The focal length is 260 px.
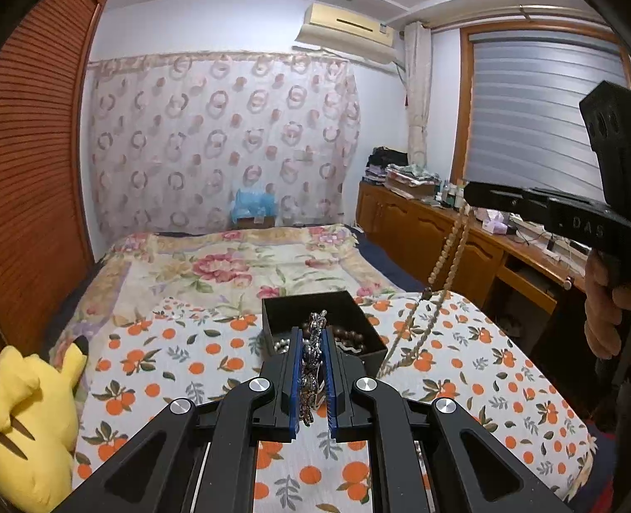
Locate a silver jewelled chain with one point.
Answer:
[311, 377]

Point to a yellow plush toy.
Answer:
[29, 429]

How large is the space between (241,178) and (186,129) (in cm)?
62.5

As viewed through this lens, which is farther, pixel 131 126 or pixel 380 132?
pixel 380 132

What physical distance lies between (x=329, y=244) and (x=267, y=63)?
5.119 ft

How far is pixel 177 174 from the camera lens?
172.6 cm

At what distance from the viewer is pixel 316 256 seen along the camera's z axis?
4.203ft

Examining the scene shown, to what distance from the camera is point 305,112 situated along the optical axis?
6.202 feet

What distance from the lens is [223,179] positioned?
6.261 ft

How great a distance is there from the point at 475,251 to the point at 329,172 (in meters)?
1.381

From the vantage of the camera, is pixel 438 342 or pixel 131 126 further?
pixel 131 126

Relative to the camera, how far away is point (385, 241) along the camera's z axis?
2078 mm

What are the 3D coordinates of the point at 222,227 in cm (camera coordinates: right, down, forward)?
(-78.2, -25.0, 206.0)

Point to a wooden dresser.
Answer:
[459, 237]

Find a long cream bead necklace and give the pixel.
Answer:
(437, 266)

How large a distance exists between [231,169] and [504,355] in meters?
2.054

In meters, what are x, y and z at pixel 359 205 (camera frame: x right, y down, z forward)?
(0.420, -0.493, 2.417)

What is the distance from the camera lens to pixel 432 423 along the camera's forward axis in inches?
2.35

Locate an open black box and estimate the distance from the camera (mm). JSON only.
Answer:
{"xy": [346, 298], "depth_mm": 372}

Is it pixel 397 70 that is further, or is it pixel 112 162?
pixel 397 70

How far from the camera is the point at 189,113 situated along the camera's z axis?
156.6 cm

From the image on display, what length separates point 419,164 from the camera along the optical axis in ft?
6.596
